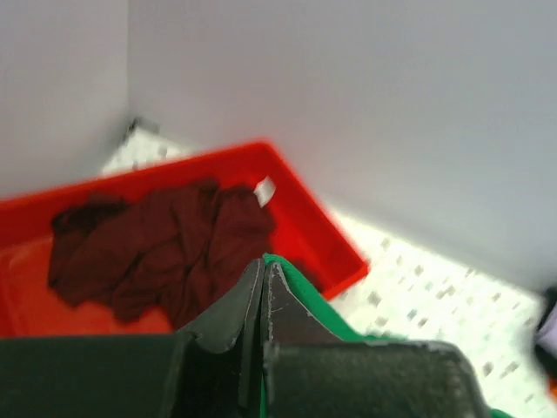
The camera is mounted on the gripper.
Input: If I drew a straight line from point 256,293 to the crumpled maroon t-shirt at pixel 157,243, how long would it be?
A: 14.9 inches B: 3.7 inches C: 7.4 inches D: 1.8 inches
Output: A
Input: Is the crumpled maroon t-shirt at pixel 157,243 nearer than 7 inches to the camera or not?
A: No B: Yes
Output: A
Input: How much more remote from the camera is point 250,71 than point 67,216?
A: 4.3 inches B: 2.7 inches
Output: A
Input: Next: depth of point 228,171 minus depth of point 50,122.
A: 2.5 inches B: 5.3 inches
Output: B
Input: Is point 529,64 or point 256,293 the nearer one?
A: point 529,64 B: point 256,293
Output: B
Input: So is point 155,222 further from the camera than 8.2 inches, would you say?
A: No B: Yes
Output: B
Input: If you stretched a string from point 67,216 straight to point 250,71, how long would it be?
A: 26.0 inches B: 13.0 inches C: 18.4 inches D: 36.8 inches
Output: B
